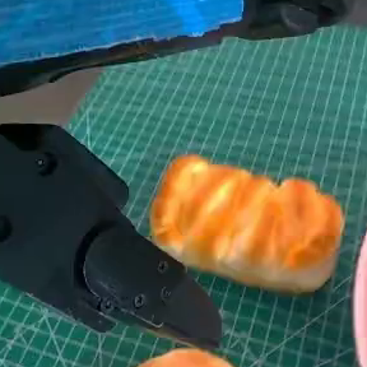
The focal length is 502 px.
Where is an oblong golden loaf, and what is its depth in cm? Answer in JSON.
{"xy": [246, 223], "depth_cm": 27.2}
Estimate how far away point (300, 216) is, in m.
0.274
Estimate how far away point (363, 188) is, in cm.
33.0
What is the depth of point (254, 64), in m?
0.404
